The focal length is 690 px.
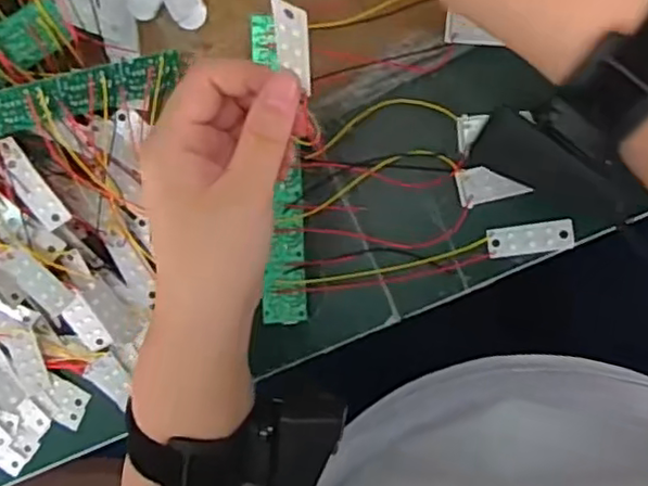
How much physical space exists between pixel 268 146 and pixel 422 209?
13.3cm

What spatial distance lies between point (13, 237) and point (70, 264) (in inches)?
1.38

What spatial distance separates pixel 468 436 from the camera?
363 mm

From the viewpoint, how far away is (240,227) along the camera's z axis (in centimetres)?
29.3

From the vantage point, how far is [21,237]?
1.274ft

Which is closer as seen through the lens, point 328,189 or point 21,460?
point 328,189

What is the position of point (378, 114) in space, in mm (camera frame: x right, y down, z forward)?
(31, -73, 391)

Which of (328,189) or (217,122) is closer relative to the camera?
(217,122)

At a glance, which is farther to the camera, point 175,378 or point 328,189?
point 328,189

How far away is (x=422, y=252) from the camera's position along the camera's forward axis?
1.318 feet

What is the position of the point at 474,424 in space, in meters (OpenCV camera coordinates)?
(0.083, 0.100, 0.378)

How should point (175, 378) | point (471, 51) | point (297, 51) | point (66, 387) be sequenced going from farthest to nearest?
point (66, 387) > point (471, 51) > point (175, 378) > point (297, 51)

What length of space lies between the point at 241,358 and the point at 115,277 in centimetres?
13.8

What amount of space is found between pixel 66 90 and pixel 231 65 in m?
0.121

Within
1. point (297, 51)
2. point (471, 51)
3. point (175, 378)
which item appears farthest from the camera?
point (471, 51)

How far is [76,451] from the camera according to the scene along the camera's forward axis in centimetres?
44.3

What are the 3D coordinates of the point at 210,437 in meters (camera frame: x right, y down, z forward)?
(-0.054, 0.092, 0.323)

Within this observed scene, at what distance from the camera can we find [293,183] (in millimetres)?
397

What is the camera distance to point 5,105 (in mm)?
360

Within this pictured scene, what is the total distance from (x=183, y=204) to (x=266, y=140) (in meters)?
0.045

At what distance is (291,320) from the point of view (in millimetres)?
403

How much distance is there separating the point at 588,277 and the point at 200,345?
1.267ft

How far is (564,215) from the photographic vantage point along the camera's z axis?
387 mm
